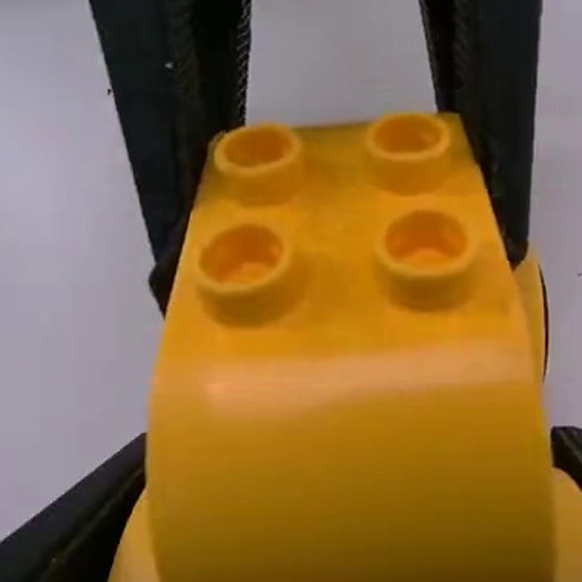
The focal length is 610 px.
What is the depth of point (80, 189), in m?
0.17
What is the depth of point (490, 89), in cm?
7.1
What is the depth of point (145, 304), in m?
0.14
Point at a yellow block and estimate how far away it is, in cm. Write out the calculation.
Location: (350, 450)
Opposite edges: (158, 360), (540, 358)
Apparent span = √((540 - 158)² + (360 - 358)²) = 382 px
Actual span ≈ 3.6 cm
Distance from the camera = focal length · actual span / apparent span = 610 · 3.6 / 382 = 5.7 cm
